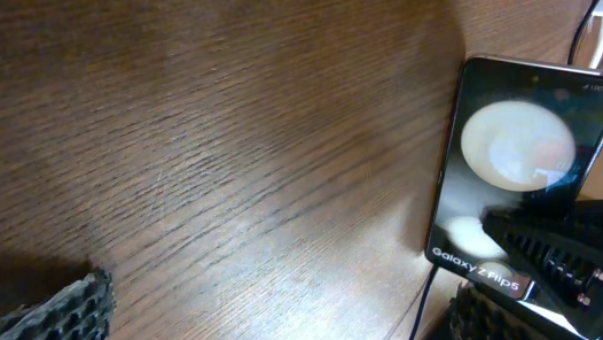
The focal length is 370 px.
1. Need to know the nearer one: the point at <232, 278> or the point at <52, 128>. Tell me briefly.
Should be the point at <52, 128>.
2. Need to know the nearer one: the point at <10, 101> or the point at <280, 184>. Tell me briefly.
Should be the point at <10, 101>.
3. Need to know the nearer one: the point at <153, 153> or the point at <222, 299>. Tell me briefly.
Should be the point at <153, 153>.
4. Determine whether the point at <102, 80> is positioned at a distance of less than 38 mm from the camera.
No.
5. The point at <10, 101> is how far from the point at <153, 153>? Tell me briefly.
roughly 32 mm
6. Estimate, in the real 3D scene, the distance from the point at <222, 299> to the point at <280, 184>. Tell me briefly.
Best guess: 47 mm.
